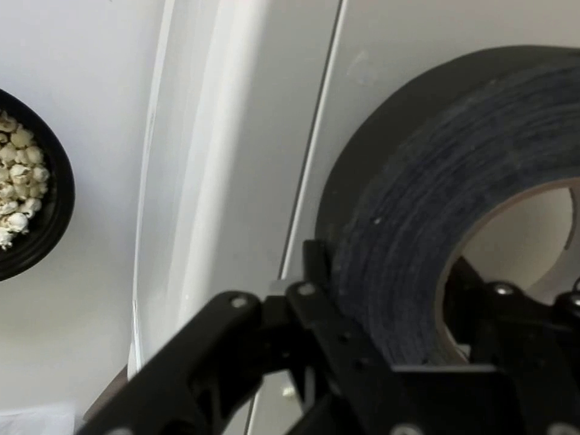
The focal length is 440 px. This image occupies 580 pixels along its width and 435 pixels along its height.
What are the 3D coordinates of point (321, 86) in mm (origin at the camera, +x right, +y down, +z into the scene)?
(12, -49, 165)

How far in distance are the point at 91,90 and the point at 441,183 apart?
1.270 ft

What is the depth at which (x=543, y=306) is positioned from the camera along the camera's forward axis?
0.125 meters

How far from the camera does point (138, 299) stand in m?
0.501

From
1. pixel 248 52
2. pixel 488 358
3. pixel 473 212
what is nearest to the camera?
pixel 488 358

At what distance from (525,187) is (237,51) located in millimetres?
106

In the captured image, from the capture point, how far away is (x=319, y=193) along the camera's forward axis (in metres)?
0.182

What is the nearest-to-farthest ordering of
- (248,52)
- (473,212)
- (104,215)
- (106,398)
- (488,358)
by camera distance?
(488,358)
(473,212)
(248,52)
(104,215)
(106,398)

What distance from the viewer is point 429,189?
132 mm

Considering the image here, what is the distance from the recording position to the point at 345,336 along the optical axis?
9.6 cm

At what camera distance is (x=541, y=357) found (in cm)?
8.9

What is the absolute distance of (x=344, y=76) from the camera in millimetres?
165

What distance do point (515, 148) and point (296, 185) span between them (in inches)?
3.18

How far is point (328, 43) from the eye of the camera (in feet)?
0.525

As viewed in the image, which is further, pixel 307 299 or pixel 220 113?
pixel 220 113

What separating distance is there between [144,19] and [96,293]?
29.3cm

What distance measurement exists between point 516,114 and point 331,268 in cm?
7.1

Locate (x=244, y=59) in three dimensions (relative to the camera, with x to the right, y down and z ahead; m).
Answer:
(-0.016, -0.056, 0.158)

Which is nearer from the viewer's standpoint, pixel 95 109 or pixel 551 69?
pixel 551 69

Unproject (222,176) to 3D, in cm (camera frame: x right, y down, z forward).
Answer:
(-2.6, -1.6, 17.1)

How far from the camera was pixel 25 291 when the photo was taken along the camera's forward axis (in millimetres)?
467

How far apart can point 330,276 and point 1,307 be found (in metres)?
0.454

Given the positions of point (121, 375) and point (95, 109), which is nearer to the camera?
point (95, 109)
